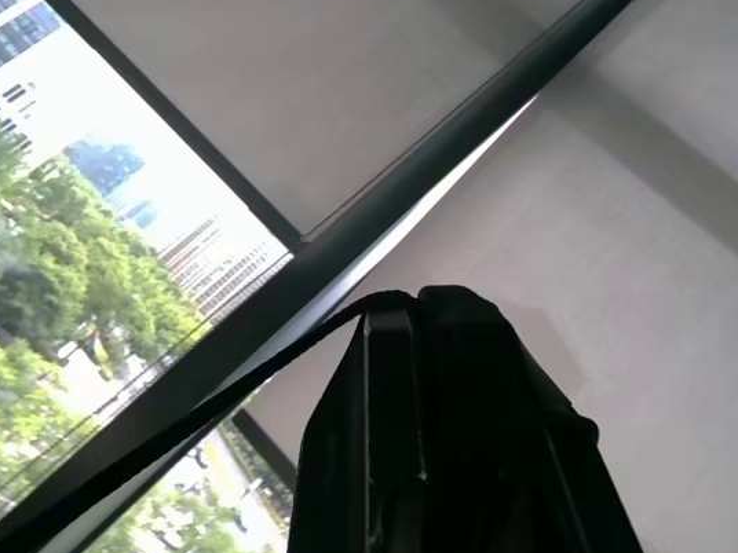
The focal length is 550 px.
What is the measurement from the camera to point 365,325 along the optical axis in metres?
0.08

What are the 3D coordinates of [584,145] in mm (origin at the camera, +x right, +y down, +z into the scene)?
(253, -155, 638)

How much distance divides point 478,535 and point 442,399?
0.053ft

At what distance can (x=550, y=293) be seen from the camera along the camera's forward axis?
59.1 centimetres

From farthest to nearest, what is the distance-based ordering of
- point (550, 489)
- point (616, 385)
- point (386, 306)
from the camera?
point (616, 385), point (386, 306), point (550, 489)

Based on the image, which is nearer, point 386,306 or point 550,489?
point 550,489

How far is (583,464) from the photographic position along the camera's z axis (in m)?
0.06

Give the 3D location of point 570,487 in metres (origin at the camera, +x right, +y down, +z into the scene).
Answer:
(0.022, 0.023, 0.061)

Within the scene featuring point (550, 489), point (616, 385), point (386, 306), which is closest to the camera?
point (550, 489)

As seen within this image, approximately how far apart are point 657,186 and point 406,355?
2.115 feet

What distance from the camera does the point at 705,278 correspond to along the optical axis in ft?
1.95

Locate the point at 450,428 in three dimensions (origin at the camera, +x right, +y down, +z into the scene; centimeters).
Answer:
(1.0, 1.9, 6.7)

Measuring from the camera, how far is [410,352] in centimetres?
7.6

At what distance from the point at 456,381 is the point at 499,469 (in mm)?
12

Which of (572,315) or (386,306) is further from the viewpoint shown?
(572,315)

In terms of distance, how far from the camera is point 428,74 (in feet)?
2.13

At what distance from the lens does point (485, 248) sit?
610 mm

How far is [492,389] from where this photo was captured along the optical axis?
69 millimetres

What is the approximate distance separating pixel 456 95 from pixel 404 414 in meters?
0.63

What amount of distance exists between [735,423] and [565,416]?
62.3 centimetres

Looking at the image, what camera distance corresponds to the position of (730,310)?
588mm

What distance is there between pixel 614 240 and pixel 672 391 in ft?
0.56

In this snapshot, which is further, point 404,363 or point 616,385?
point 616,385
